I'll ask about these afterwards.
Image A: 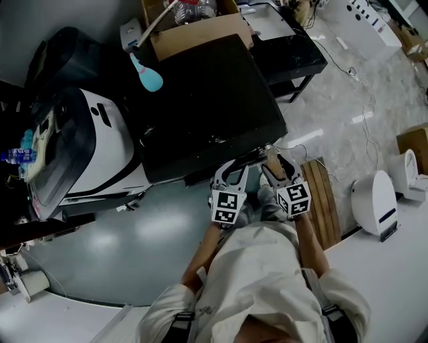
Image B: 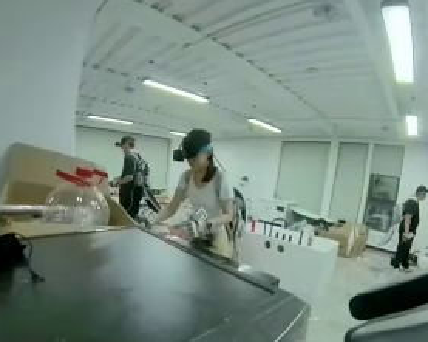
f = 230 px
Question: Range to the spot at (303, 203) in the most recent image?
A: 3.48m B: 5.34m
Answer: B: 5.34m

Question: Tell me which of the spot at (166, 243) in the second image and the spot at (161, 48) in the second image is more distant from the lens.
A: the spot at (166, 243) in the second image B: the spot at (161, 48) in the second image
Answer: B: the spot at (161, 48) in the second image

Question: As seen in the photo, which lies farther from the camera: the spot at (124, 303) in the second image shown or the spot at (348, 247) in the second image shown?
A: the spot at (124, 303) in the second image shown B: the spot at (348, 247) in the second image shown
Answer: B: the spot at (348, 247) in the second image shown

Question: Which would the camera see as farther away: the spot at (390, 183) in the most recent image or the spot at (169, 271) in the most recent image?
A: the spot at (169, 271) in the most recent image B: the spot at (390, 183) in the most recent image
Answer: B: the spot at (390, 183) in the most recent image

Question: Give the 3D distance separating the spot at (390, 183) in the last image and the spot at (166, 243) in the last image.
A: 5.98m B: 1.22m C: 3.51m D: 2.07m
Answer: A: 5.98m

